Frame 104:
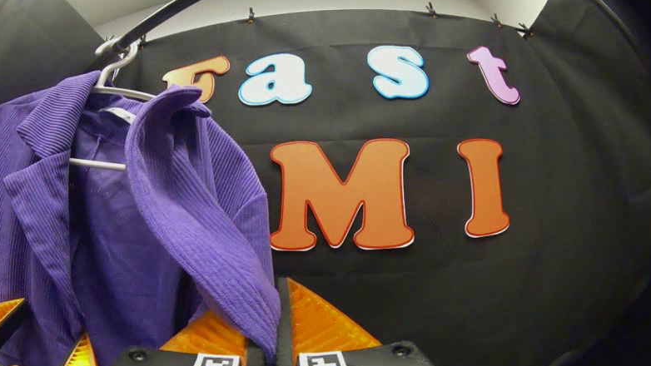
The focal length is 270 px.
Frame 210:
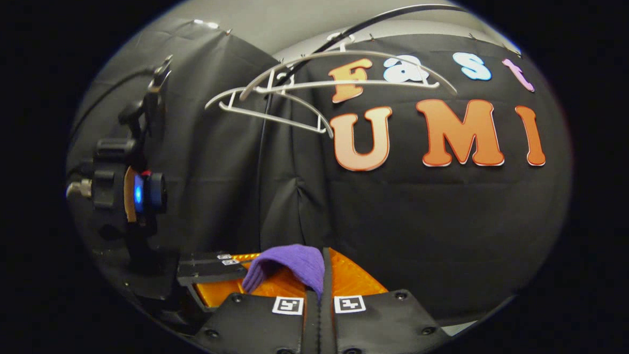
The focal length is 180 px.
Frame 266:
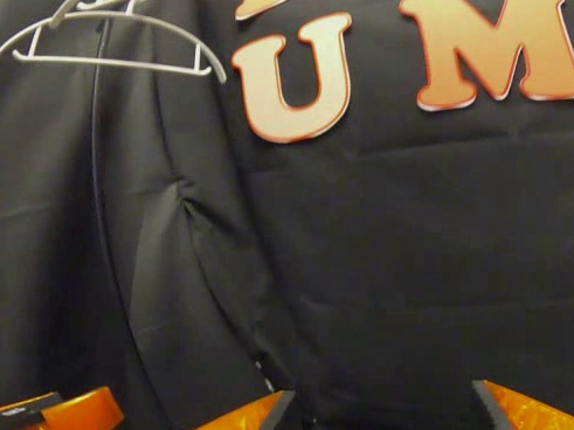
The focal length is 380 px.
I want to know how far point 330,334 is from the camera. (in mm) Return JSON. {"answer_mm": 502}
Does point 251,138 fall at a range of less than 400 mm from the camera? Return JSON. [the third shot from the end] {"answer": false}
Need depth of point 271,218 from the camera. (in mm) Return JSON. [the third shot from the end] {"answer_mm": 673}
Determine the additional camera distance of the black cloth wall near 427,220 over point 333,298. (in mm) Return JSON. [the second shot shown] {"answer_mm": 497}
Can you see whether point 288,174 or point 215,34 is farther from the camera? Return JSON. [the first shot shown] {"answer": "point 215,34"}
